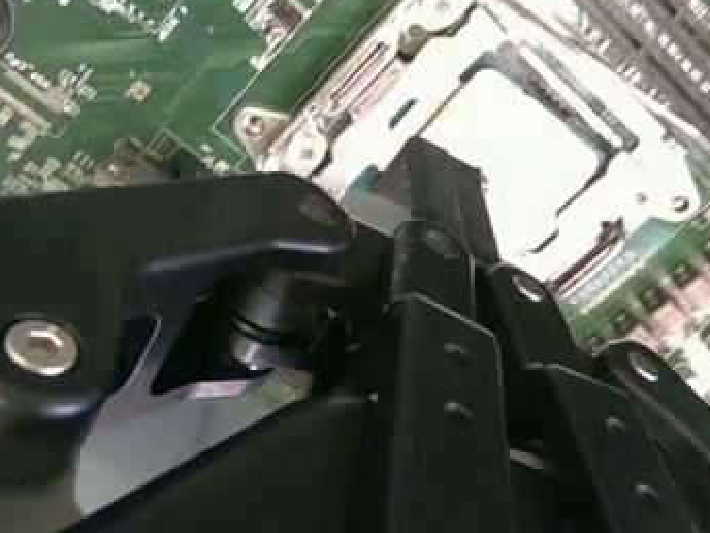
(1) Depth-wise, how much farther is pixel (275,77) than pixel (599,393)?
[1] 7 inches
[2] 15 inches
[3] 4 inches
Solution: 3
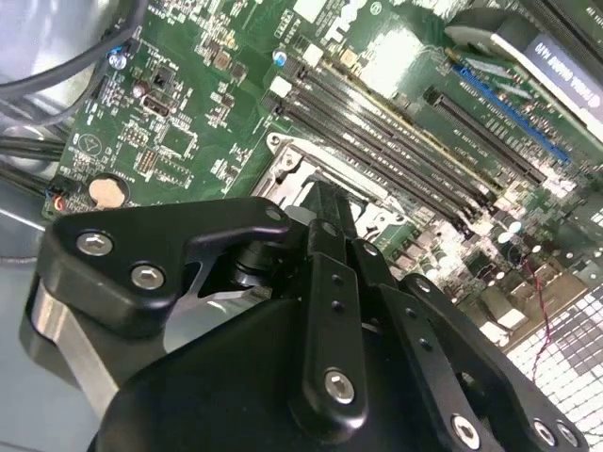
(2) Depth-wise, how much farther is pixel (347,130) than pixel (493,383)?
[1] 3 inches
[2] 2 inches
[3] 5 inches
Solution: 3
